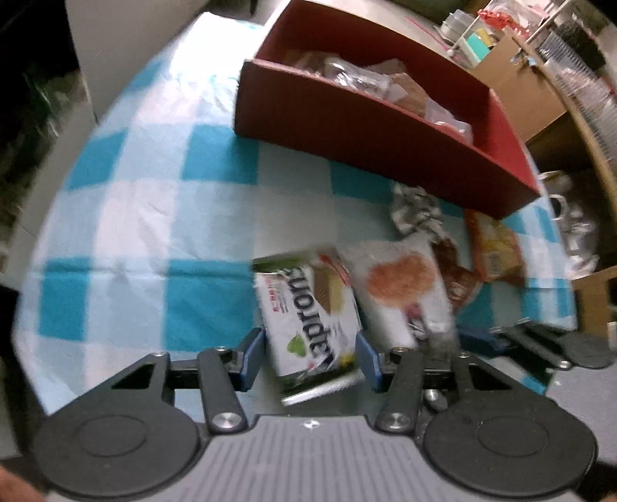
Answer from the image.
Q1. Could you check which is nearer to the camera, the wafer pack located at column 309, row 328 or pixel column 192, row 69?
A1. the wafer pack located at column 309, row 328

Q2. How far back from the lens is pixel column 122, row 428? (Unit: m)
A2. 0.049 meters

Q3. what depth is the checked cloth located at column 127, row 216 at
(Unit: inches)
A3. 6.2 inches

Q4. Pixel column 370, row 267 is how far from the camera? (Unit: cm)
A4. 17.1 centimeters

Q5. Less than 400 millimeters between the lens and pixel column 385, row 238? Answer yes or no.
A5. yes

